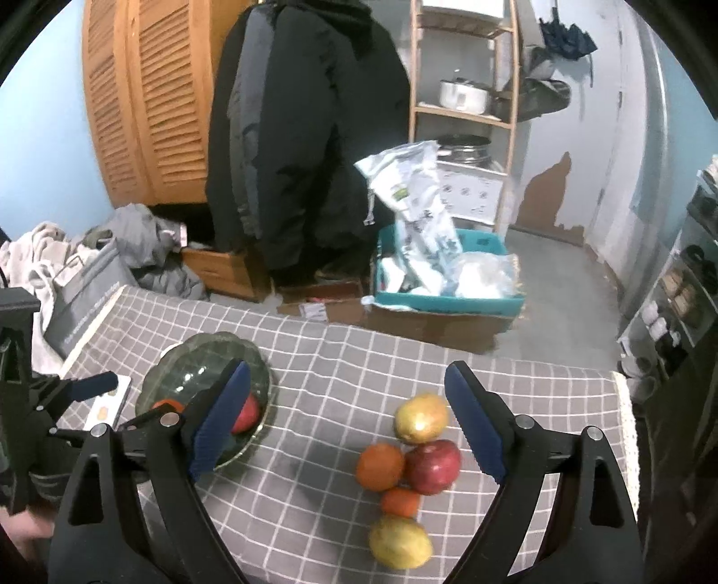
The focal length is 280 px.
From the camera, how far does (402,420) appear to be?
311 millimetres

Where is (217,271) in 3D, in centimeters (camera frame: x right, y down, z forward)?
(-49.5, -7.3, 97.2)

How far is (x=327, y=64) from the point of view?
46.4 centimetres

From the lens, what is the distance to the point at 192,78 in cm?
49.9

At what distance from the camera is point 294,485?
10.82 inches

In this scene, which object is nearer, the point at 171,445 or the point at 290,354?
the point at 171,445

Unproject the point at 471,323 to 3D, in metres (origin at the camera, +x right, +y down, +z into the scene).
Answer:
(0.287, 0.076, 0.593)

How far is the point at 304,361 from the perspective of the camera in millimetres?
418

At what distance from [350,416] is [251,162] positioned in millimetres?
568

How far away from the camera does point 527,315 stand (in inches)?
38.53

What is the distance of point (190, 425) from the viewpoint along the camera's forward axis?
0.219ft

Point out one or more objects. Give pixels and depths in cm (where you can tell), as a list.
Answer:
- red apple (434, 466): 25.3 cm
- small orange (401, 500): 24.3 cm
- yellow-green apple (421, 418): 29.9 cm
- yellow fruit (400, 543)
- large orange (379, 466): 26.3 cm

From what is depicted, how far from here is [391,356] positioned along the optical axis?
16.74 inches

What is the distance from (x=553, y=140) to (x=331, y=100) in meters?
1.385

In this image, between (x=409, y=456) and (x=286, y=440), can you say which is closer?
(x=409, y=456)

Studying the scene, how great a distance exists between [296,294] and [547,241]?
1.560m

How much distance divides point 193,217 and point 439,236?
0.969 m

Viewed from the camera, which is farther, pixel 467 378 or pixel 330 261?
pixel 330 261
